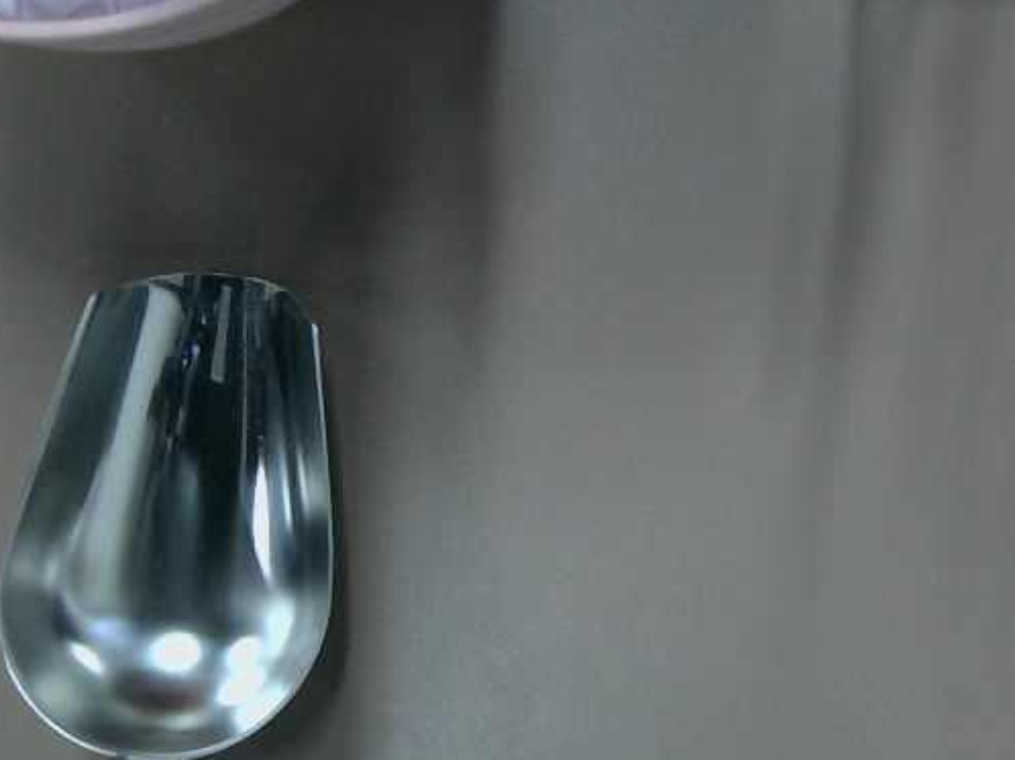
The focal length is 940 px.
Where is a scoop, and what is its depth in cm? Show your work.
Position in the image: (164, 608)
Opposite edges: (5, 558), (318, 649)
Size in the image = √((318 − 5)² + (649 − 558)²) = 326 px
Real size ≈ 9.7 cm
Depth = focal length × real size / size in the image = 940 × 9.7 / 326 = 28.0 cm
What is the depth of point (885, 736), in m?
0.34
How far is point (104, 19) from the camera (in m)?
0.21
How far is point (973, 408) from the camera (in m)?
0.32
